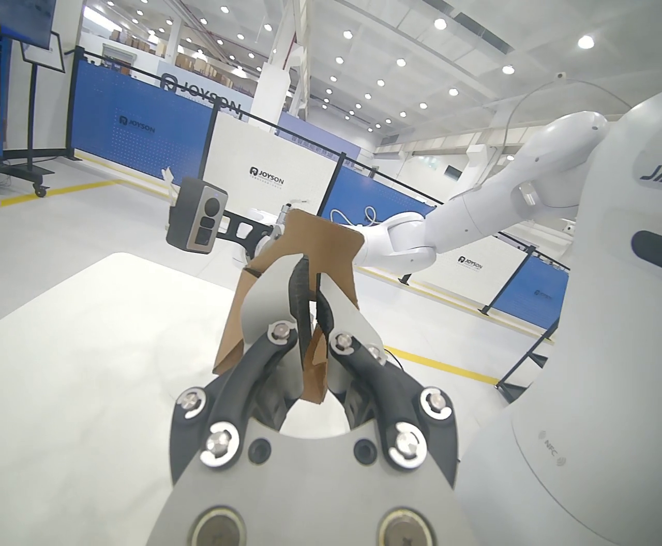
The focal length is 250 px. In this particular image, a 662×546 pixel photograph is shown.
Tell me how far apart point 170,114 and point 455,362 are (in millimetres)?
3718

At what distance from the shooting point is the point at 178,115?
2.529 m

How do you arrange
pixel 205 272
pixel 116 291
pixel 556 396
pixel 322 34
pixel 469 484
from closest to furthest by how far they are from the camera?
pixel 556 396, pixel 469 484, pixel 116 291, pixel 205 272, pixel 322 34

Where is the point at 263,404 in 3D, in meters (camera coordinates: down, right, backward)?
(0.040, -0.017, -0.076)

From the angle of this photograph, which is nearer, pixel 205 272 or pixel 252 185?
pixel 205 272

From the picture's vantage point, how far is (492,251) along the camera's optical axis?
3.266m

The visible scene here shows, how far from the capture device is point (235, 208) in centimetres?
303.4

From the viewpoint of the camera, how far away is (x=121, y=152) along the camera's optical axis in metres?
2.699

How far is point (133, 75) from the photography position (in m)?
2.546

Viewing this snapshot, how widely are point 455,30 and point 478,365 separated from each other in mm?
4647

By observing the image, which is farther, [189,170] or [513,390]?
[189,170]

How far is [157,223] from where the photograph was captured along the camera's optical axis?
2.172 metres

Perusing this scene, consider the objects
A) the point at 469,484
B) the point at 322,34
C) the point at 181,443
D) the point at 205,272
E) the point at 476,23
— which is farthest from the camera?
the point at 322,34

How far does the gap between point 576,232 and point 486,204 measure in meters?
0.156

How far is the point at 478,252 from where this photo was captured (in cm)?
327.6

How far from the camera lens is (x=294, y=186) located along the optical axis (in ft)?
9.401

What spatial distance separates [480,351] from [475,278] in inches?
54.29

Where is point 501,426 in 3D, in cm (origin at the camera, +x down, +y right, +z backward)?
(21.2, 26.3, -33.4)

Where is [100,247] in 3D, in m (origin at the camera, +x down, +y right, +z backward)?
(-0.198, -1.411, -1.552)

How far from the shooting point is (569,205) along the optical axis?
33.7 centimetres

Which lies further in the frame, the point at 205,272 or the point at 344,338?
the point at 205,272

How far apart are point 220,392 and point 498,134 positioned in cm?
641.2

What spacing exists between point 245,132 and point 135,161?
1.355 meters
